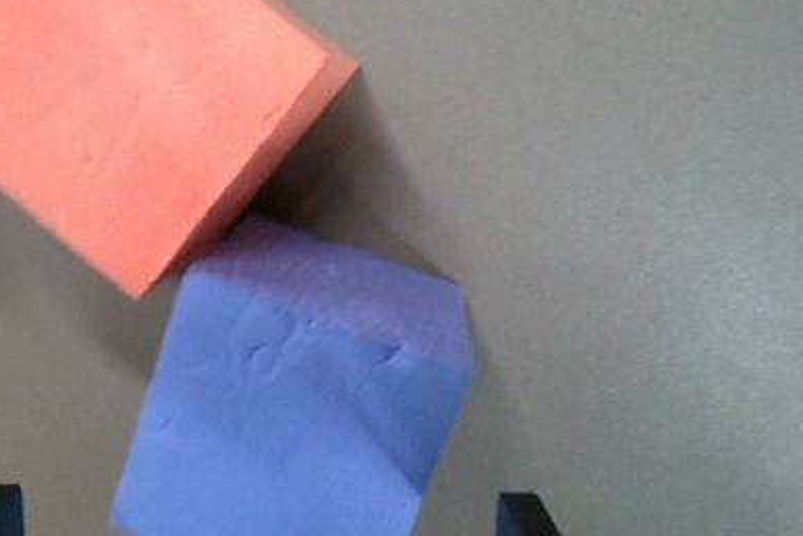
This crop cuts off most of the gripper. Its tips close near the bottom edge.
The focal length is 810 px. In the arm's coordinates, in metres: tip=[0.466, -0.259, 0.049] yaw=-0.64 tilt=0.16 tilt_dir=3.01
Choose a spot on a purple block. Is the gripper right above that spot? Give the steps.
Purple block: pixel (297, 439)
Spot straight below the gripper: (261, 533)
Error right in the picture: about 0.009 m
Error up in the picture: about 0.023 m
Picture right, in the arm's axes = (cos(yaw), sin(yaw)) = (cos(-0.64), sin(-0.64)) = (0.802, -0.597)
Picture up, in the arm's axes = (-sin(yaw), cos(yaw)) = (0.597, 0.802)
Move = error right * picture right + error up * picture up = 0.009 * (0.802, -0.597) + 0.023 * (0.597, 0.802) = (0.021, 0.013) m
Target = tip + move = (0.466, -0.259) + (0.021, 0.013) = (0.487, -0.246) m
Distance to move = sqrt(0.021^2 + 0.013^2) = 0.025 m
Lined up (within 0.02 m)? 0.025 >= 0.02, so no
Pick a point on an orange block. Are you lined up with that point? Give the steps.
Orange block: pixel (119, 148)
Spot straight below the gripper: (261, 533)
Error right in the picture: about -0.023 m
Error up in the picture: about 0.080 m
Picture right, in the arm's axes = (cos(yaw), sin(yaw)) = (cos(-0.64), sin(-0.64)) = (0.802, -0.597)
Picture up, in the arm's axes = (-sin(yaw), cos(yaw)) = (0.597, 0.802)
Move = error right * picture right + error up * picture up = -0.023 * (0.802, -0.597) + 0.080 * (0.597, 0.802) = (0.029, 0.078) m
Target = tip + move = (0.466, -0.259) + (0.029, 0.078) = (0.495, -0.181) m
Distance to move = sqrt(0.029^2 + 0.078^2) = 0.083 m
Lined up (within 0.02 m)? 0.083 >= 0.02, so no
